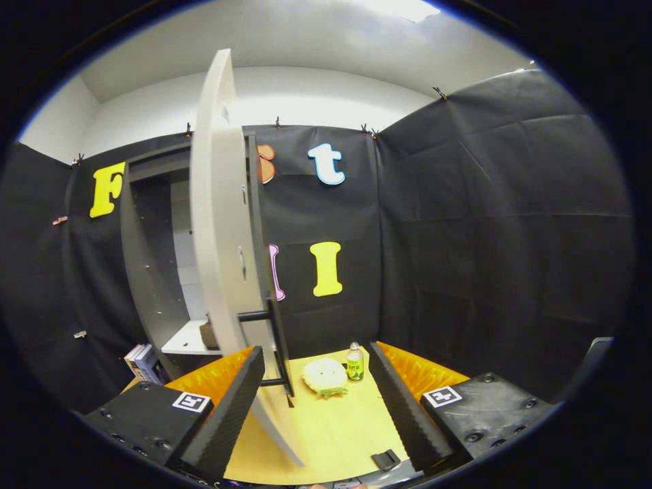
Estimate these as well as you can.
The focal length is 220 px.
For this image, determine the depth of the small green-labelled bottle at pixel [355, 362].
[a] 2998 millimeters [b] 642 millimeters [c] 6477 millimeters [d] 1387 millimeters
[b] 642 millimeters
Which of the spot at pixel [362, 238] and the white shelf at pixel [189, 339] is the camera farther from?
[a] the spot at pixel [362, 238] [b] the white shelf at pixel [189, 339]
[a] the spot at pixel [362, 238]
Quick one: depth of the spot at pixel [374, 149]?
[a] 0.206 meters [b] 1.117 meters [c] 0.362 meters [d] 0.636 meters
[b] 1.117 meters
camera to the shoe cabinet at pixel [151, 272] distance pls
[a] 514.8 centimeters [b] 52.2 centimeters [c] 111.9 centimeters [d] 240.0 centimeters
[b] 52.2 centimeters
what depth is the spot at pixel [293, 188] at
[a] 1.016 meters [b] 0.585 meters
[a] 1.016 meters
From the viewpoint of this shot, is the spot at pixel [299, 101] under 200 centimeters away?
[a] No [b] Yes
[b] Yes
